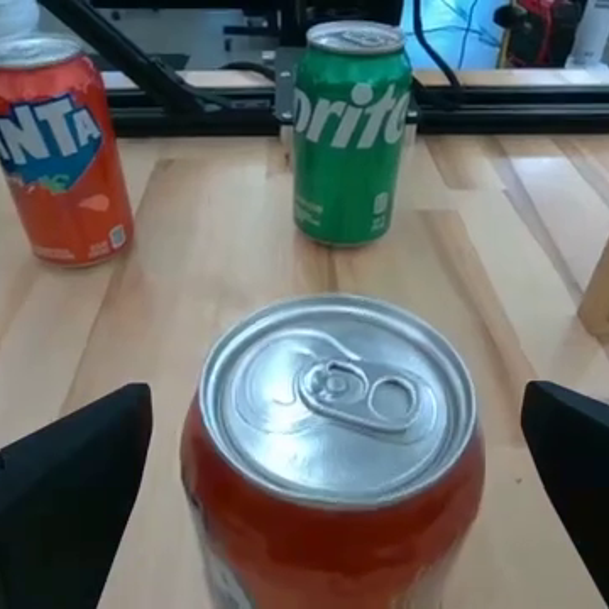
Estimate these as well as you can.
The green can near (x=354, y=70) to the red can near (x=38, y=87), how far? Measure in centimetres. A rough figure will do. 16 centimetres
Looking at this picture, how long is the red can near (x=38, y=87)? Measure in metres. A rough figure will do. 0.13 metres
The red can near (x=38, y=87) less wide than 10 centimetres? yes
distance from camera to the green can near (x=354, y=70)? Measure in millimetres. 283 millimetres
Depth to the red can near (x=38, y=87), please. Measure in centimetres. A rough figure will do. 27 centimetres
